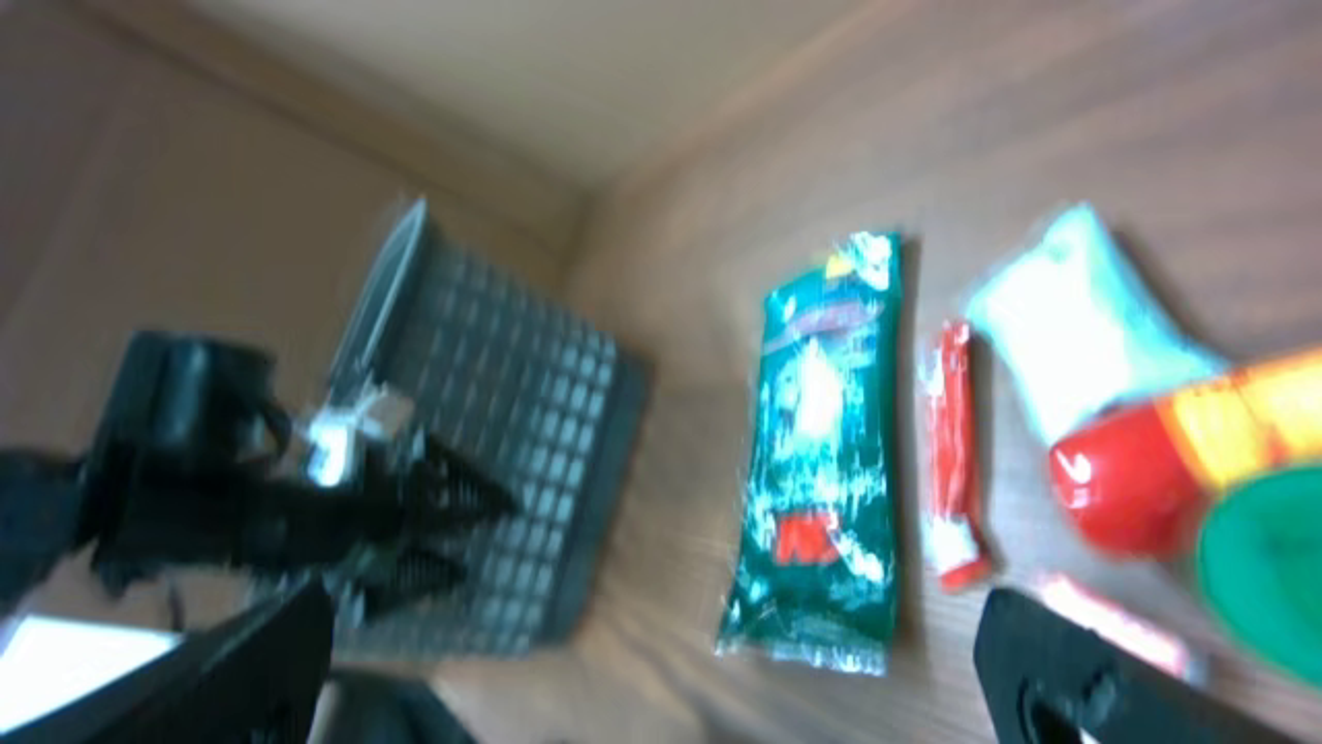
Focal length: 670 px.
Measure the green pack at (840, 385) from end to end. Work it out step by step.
Physical size ≈ 29.9 cm
Endpoints: (802, 660), (862, 235)
Apparent size = √((862 - 802)² + (660 - 235)²) = 429 px
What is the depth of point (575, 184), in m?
1.110
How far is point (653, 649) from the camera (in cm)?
55.6
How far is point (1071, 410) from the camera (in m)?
0.309
